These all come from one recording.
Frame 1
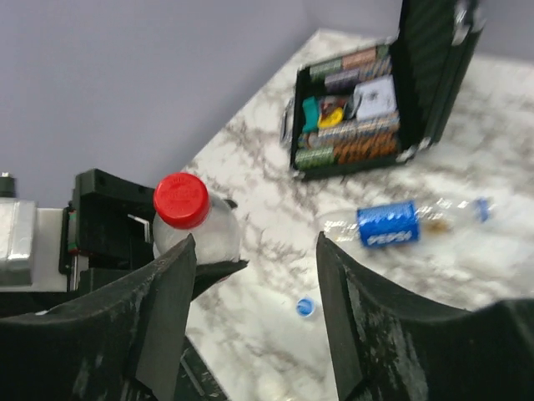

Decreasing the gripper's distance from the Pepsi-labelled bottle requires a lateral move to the right.
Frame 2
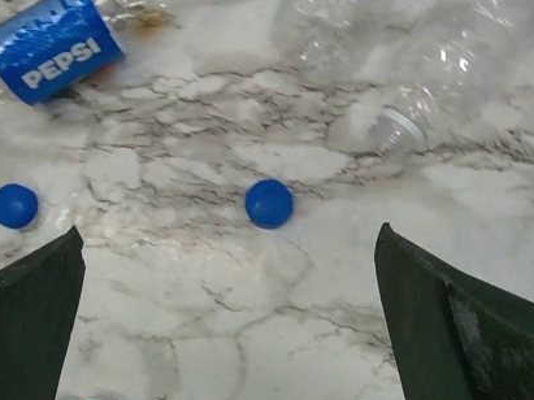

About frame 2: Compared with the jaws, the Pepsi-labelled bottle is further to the left in the image.
